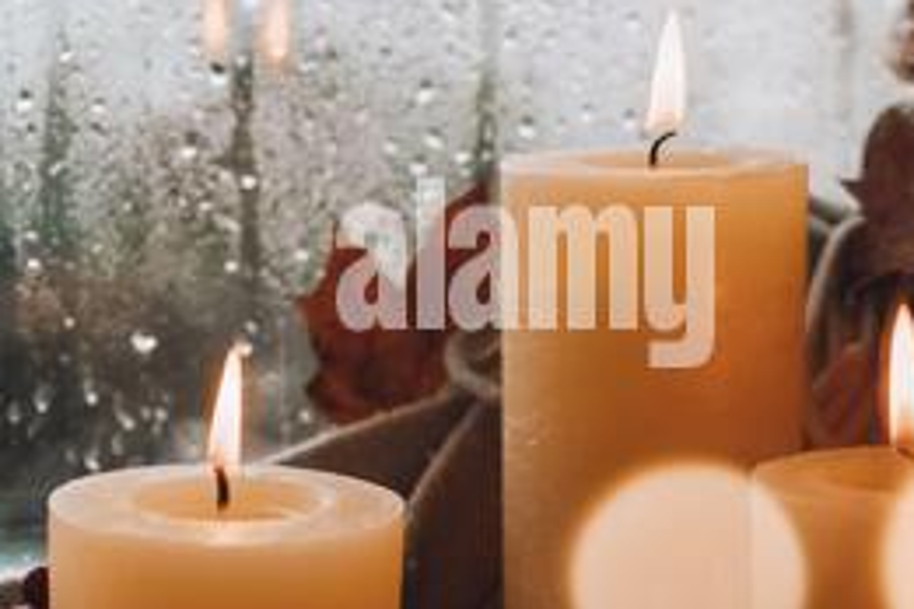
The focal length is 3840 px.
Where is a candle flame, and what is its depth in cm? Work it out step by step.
Location: (908, 386)
Opposite edges: (901, 306), (912, 449)
Size in pixels = √((912 − 901)² + (449 − 306)²) = 143 px
Physical size ≈ 3.0 cm
Distance = focal length × physical size ÷ size in pixels = 3840 × 3.0 ÷ 143 = 80.6 cm
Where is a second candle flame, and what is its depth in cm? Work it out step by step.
Location: (225, 428)
Opposite edges: (218, 505), (236, 344)
Size in pixels = √((236 − 218)² + (505 − 344)²) = 162 px
Physical size ≈ 3.2 cm
Distance = focal length × physical size ÷ size in pixels = 3840 × 3.2 ÷ 162 = 75.9 cm
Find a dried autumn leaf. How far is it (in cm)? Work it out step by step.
Location: (379, 348)
Opposite edges: (330, 418), (471, 190)
Size in pixels = √((471 − 330)² + (418 − 190)²) = 268 px
Physical size ≈ 7.2 cm
Distance = focal length × physical size ÷ size in pixels = 3840 × 7.2 ÷ 268 = 103.2 cm
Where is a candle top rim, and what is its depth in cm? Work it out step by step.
Location: (204, 523)
Opposite edges: (50, 502), (404, 505)
Size in pixels = √((404 − 50)² + (505 − 502)²) = 354 px
Physical size ≈ 7.0 cm
Distance = focal length × physical size ÷ size in pixels = 3840 × 7.0 ÷ 354 = 75.9 cm
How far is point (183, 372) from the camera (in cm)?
122.2
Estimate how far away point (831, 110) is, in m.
1.238
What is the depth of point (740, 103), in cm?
123.8
